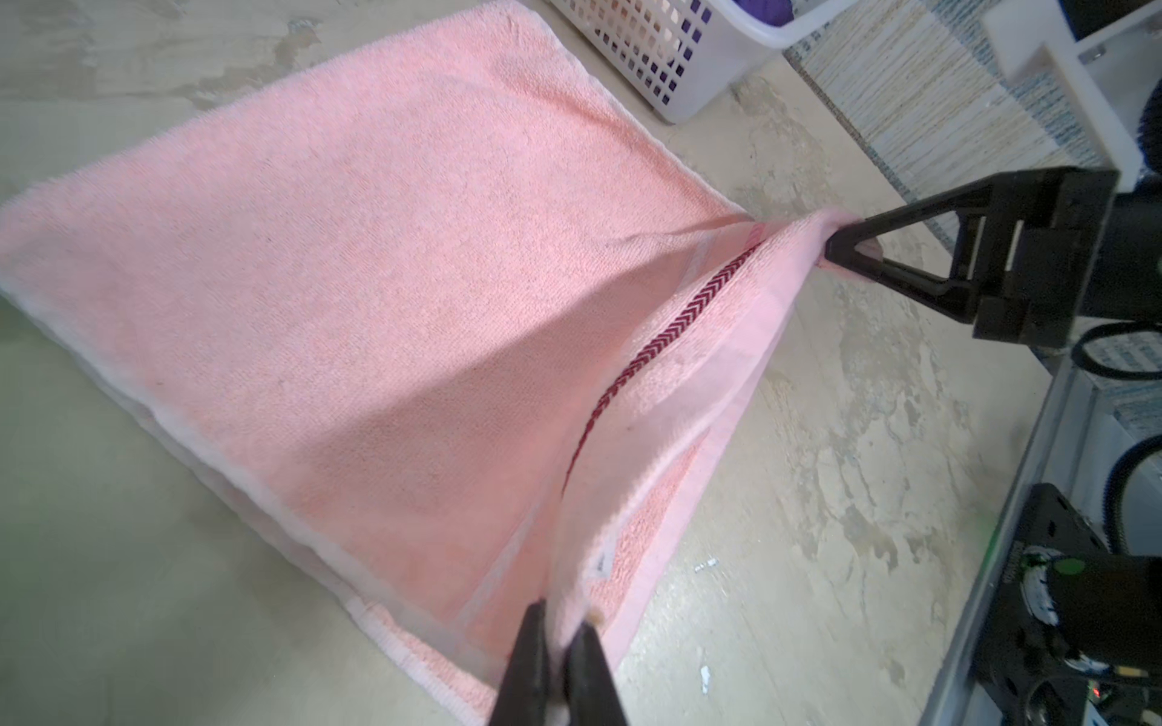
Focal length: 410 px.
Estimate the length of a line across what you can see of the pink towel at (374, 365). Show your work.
Physical span ~ 35.6 cm
Opposite edges: (238, 511), (619, 105)
Apparent span = sqrt((619 - 238)**2 + (511 - 105)**2) = 557 px
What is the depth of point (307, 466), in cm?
18.5
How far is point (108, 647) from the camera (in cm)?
14.8
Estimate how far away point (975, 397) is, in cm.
37.3
